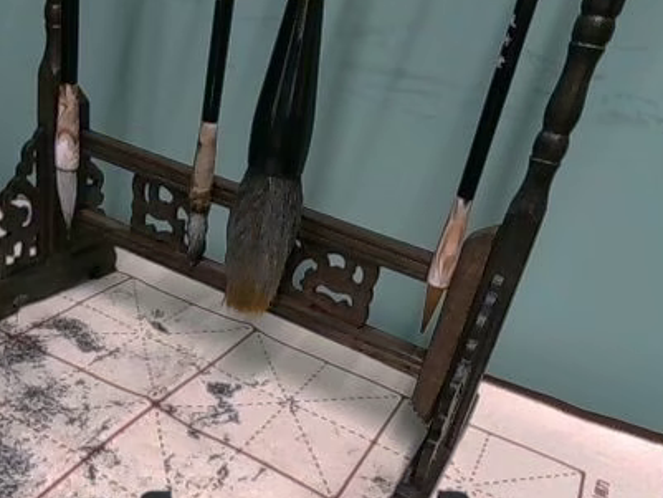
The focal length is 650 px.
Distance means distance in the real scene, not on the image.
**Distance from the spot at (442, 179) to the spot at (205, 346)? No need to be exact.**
about 0.17 metres

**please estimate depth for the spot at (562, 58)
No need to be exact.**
about 0.34 metres

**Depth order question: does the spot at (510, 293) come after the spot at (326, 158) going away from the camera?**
no

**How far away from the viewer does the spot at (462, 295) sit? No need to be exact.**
about 0.27 metres

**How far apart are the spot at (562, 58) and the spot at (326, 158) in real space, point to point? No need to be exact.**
about 0.14 metres

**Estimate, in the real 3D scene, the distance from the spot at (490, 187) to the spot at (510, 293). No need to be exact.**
about 0.12 metres

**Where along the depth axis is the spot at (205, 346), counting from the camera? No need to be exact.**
about 0.37 metres

